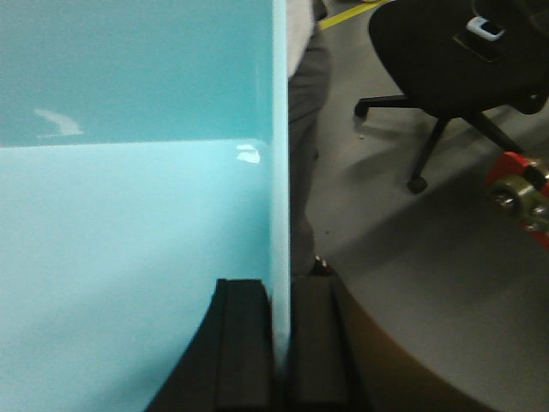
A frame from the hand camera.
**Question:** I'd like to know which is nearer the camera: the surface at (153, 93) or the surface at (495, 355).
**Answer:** surface at (153, 93)

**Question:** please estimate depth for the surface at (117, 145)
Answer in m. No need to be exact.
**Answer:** 0.25

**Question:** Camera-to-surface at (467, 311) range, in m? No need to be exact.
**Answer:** 1.21

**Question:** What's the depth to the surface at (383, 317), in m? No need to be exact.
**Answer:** 1.21

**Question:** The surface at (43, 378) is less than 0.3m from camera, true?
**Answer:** yes

